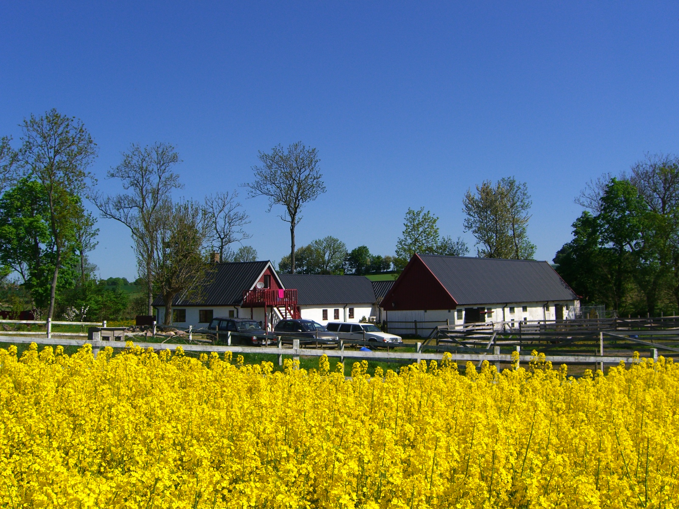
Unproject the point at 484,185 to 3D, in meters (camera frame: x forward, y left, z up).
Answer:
(64.12, -16.96, 8.00)

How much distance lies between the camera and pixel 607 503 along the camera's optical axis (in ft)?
17.2

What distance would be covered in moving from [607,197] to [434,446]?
5151cm

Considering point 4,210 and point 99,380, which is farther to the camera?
point 4,210

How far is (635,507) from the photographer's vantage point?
4.98 metres

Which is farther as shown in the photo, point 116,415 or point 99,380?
point 99,380

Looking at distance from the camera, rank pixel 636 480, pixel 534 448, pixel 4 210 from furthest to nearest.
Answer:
pixel 4 210 > pixel 534 448 > pixel 636 480

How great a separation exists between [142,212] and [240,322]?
677 inches

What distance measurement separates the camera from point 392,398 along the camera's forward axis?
26.9ft

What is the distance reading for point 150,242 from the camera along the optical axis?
38281 mm

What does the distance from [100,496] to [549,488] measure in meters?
4.25

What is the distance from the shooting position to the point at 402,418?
319 inches

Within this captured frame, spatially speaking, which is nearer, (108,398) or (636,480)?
(636,480)

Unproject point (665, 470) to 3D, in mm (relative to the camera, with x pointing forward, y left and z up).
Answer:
(5902, -3502, -2322)

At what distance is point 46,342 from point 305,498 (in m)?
12.0

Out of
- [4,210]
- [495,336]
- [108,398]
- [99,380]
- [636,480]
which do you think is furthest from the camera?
[4,210]

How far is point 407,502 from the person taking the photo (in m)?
5.04

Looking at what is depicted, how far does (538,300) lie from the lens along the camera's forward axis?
4681 centimetres

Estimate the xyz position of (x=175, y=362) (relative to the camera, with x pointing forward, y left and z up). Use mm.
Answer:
(13047, 3894, -2554)

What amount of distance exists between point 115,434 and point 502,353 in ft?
71.0

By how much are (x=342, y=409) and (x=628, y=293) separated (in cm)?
5162

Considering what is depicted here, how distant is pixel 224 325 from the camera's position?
28734mm

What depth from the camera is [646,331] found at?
1118 inches
